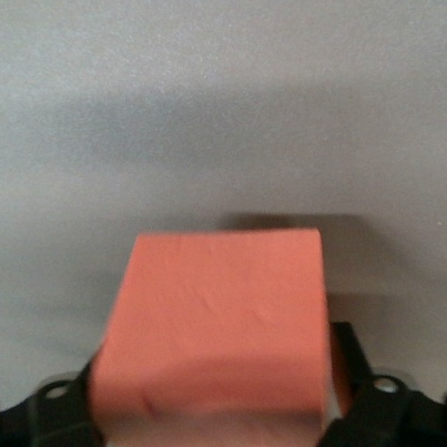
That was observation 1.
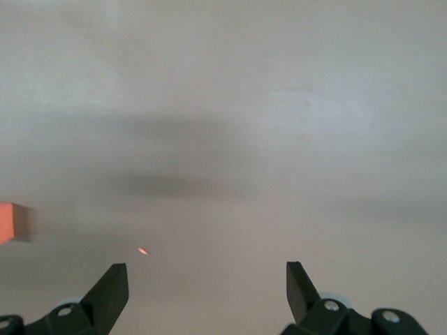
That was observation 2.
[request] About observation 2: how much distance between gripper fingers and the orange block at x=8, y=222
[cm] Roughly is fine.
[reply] 44 centimeters.
